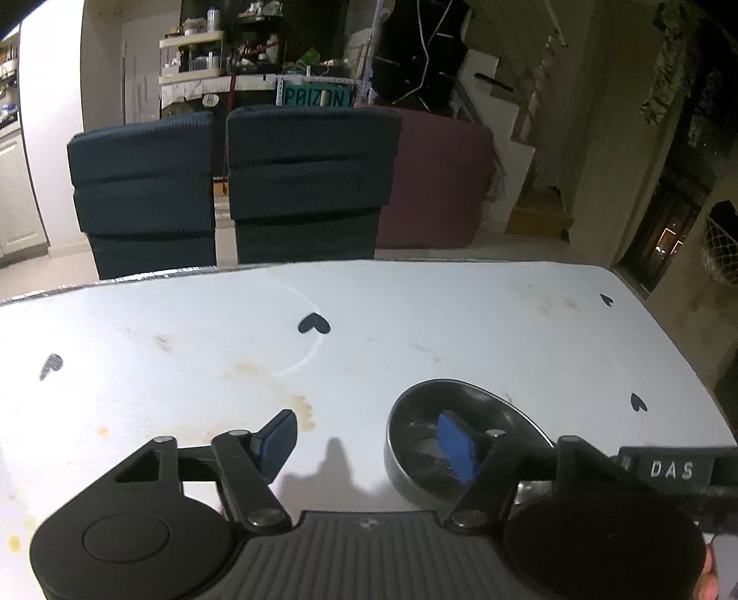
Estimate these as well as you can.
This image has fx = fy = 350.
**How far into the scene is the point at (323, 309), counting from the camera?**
That's 0.295 metres.

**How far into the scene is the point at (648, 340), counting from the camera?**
That's 0.355 metres.

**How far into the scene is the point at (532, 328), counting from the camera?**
That's 0.325 metres.

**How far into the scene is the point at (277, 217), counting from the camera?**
That's 0.688 metres.

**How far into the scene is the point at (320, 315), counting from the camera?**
That's 0.289 metres.

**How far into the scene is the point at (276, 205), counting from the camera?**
That's 0.664 metres.

